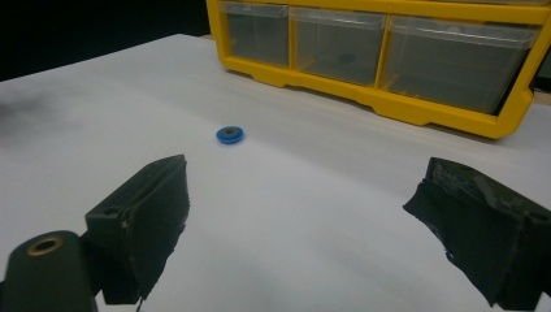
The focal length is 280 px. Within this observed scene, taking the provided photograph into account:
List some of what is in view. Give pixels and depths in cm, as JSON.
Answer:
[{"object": "organiser", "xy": [390, 59], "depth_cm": 30.4}, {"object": "disc", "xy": [230, 134], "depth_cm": 30.1}]

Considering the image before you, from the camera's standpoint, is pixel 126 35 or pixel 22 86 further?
pixel 126 35

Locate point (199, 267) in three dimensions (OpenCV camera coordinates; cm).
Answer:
(-4.9, 7.3, 18.4)

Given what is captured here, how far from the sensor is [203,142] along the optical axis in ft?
0.986

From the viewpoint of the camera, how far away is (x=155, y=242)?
0.074 metres

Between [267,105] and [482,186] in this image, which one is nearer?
[482,186]

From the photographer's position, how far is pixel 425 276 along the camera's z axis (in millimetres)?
172

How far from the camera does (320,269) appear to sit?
179mm

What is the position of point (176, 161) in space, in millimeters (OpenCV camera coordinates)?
(-30, 2, 87)

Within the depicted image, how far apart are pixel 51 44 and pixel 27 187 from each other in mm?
412

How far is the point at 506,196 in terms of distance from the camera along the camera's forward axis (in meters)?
0.069

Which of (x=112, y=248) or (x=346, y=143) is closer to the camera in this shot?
(x=112, y=248)

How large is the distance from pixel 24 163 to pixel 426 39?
419 mm

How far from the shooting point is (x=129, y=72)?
484 millimetres

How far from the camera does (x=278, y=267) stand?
182 millimetres

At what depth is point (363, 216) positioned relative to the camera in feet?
0.697

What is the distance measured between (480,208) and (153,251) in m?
0.085

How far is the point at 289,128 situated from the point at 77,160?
0.220 metres
